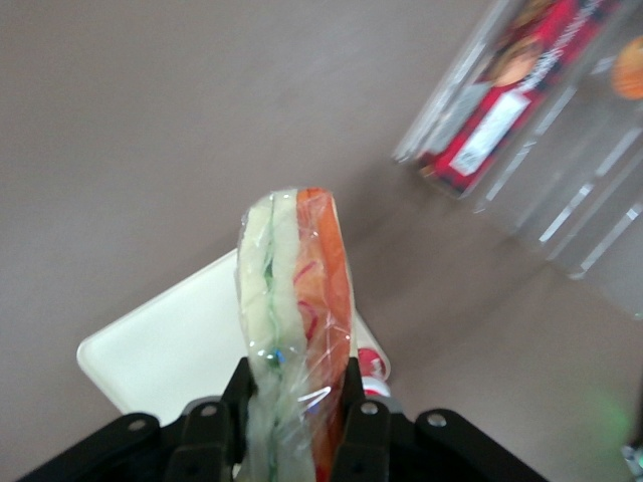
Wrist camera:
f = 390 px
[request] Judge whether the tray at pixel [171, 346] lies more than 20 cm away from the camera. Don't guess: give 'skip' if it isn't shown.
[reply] Yes
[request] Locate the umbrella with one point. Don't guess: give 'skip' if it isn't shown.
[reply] skip
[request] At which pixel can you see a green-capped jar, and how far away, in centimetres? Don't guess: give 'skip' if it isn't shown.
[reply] skip
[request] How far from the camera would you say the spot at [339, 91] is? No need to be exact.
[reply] 43 cm
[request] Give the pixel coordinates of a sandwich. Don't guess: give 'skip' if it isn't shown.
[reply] [295, 300]
